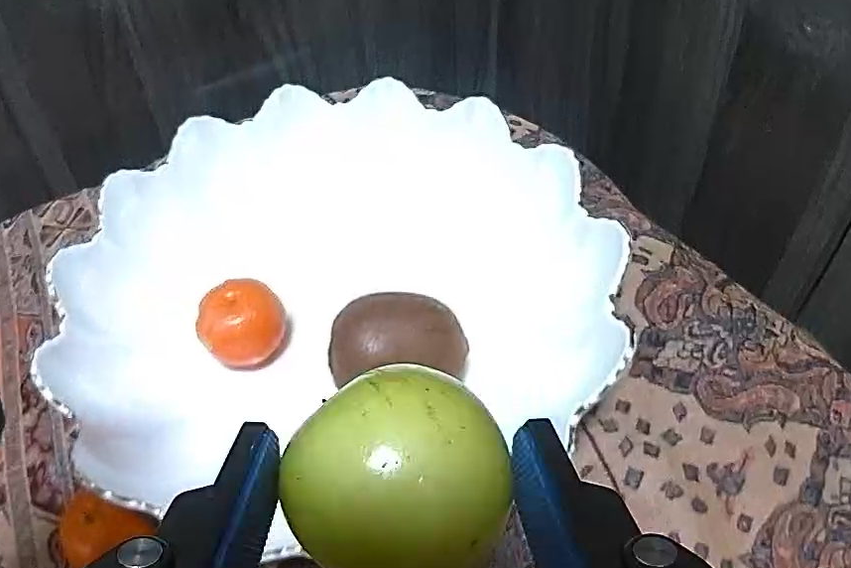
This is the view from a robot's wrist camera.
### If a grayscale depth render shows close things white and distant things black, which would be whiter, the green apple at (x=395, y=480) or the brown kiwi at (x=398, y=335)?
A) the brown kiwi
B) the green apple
B

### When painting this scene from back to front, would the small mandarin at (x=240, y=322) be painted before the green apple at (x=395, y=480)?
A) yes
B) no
A

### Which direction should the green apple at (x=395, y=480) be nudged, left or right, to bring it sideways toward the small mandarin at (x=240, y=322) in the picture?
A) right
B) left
B

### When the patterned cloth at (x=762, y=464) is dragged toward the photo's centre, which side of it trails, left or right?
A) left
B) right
B

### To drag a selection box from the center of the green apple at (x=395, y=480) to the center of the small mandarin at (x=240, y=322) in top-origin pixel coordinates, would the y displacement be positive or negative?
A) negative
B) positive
A

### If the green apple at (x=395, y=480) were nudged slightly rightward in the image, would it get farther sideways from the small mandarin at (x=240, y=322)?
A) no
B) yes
B

